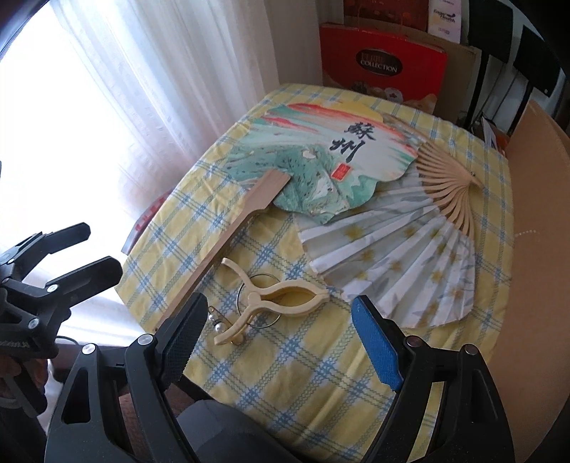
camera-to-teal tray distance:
Teal tray not visible
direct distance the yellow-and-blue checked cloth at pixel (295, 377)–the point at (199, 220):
0.164 m
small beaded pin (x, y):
(215, 320)
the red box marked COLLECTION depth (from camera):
0.372 m
